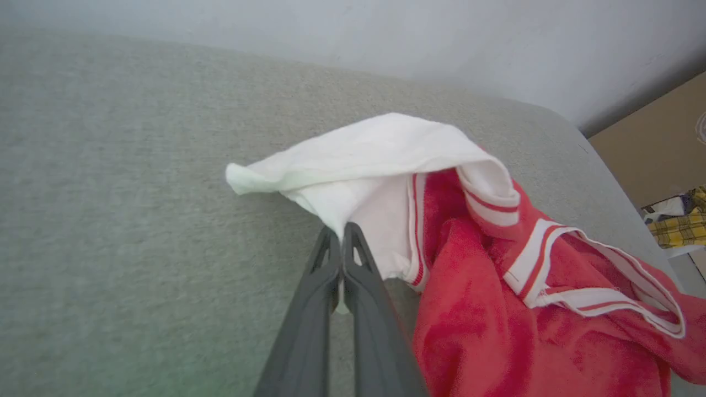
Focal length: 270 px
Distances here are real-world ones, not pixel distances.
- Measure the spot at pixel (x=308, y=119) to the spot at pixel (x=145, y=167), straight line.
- Around 10.0 cm, point to point.
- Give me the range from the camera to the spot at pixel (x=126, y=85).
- The depth is 15.0 cm.
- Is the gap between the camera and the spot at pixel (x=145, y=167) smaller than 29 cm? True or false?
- true
